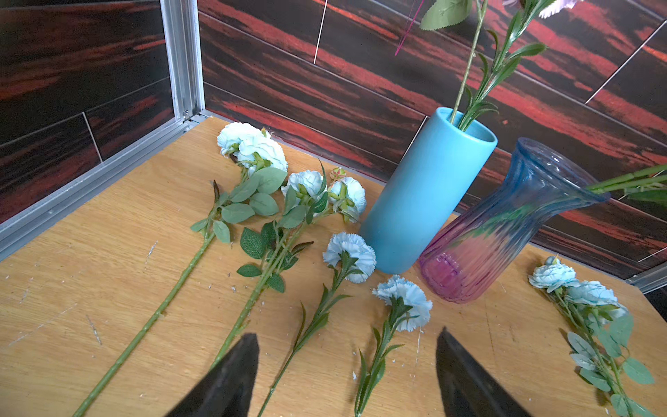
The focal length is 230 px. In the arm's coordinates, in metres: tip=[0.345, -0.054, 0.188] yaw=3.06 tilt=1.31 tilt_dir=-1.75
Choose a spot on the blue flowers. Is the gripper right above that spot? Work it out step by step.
Blue flowers: pixel (351, 252)
Spot straight below the gripper: below the image
Offset right in the image ≈ 0.061 m
Offset up in the image ≈ 0.154 m
Image right, in the arm's axes = (cos(yaw), sin(yaw)) = (cos(3.06), sin(3.06)) = (-0.997, 0.082)
Image up, in the arm's axes = (-sin(yaw), cos(yaw)) = (-0.082, -0.997)
Move = offset right · image right + offset up · image up = 0.061 · (-0.997, 0.082) + 0.154 · (-0.082, -0.997) = (-0.073, -0.149) m
Target = tip + move = (0.345, -0.054) + (-0.073, -0.149) = (0.272, -0.203) m
Distance to move = √((-0.073)² + (-0.149)²) = 0.166 m
Lined up (within 0.02 m)? 0.166 ≥ 0.02, so no
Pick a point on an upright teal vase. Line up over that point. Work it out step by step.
Upright teal vase: pixel (422, 202)
Spot straight below the gripper: below the image
Offset right in the image ≈ 0.113 m
Offset up in the image ≈ 0.171 m
Image right, in the arm's axes = (cos(yaw), sin(yaw)) = (cos(3.06), sin(3.06)) = (-0.997, 0.082)
Image up, in the arm's axes = (-sin(yaw), cos(yaw)) = (-0.082, -0.997)
Move = offset right · image right + offset up · image up = 0.113 · (-0.997, 0.082) + 0.171 · (-0.082, -0.997) = (-0.127, -0.161) m
Target = tip + move = (0.345, -0.054) + (-0.127, -0.161) = (0.218, -0.215) m
Distance to move = √((-0.127)² + (-0.161)²) = 0.205 m
Lined up already (within 0.02 m)? 0.205 ≥ 0.02, so no
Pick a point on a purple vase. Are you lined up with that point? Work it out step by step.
Purple vase: pixel (498, 245)
Spot straight below the gripper: below the image
Offset right in the image ≈ 0.224 m
Offset up in the image ≈ 0.152 m
Image right, in the arm's axes = (cos(yaw), sin(yaw)) = (cos(3.06), sin(3.06)) = (-0.997, 0.082)
Image up, in the arm's axes = (-sin(yaw), cos(yaw)) = (-0.082, -0.997)
Move = offset right · image right + offset up · image up = 0.224 · (-0.997, 0.082) + 0.152 · (-0.082, -0.997) = (-0.236, -0.133) m
Target = tip + move = (0.345, -0.054) + (-0.236, -0.133) = (0.109, -0.187) m
Distance to move = √((-0.236)² + (-0.133)²) = 0.271 m
Lined up (within 0.02 m)? 0.271 ≥ 0.02, so no
